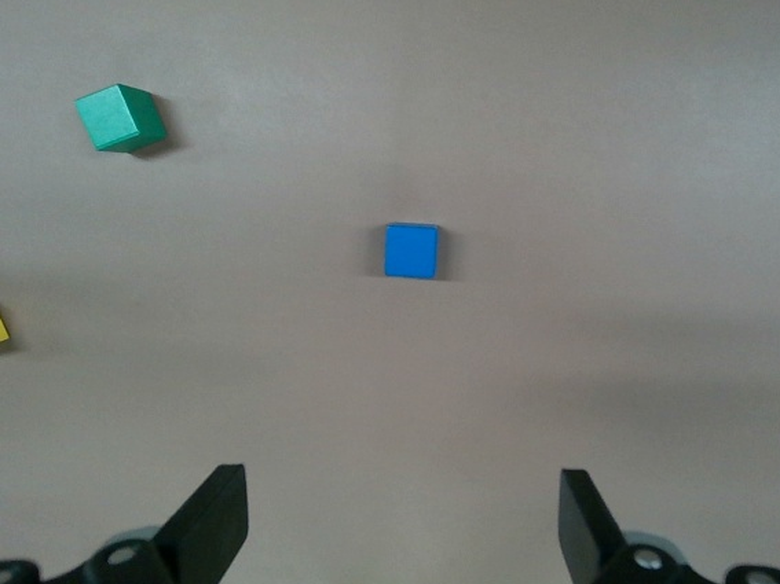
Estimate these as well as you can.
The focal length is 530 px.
Query: What would you say the width of the block at (120, 117) is in centimetres? Just the number.
Result: 6.5
